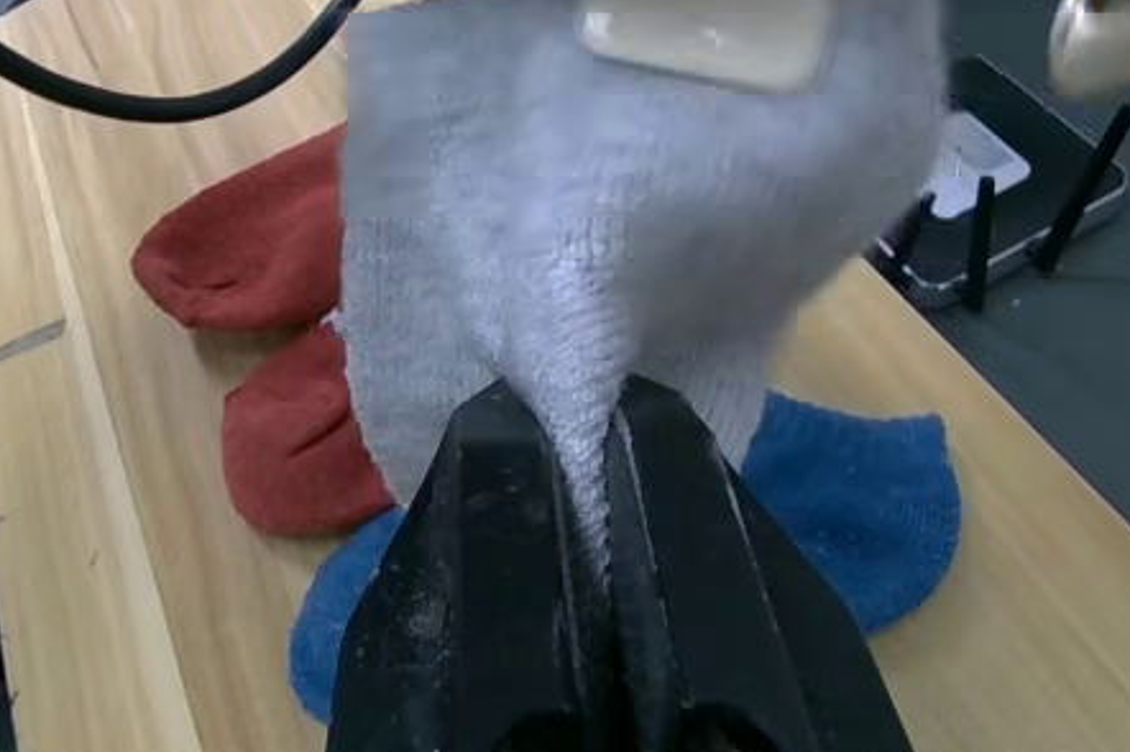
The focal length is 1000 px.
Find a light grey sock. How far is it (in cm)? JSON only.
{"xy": [576, 221], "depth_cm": 9.1}
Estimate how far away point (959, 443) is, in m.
0.270
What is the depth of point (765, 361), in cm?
11.4
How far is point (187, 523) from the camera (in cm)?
30.5
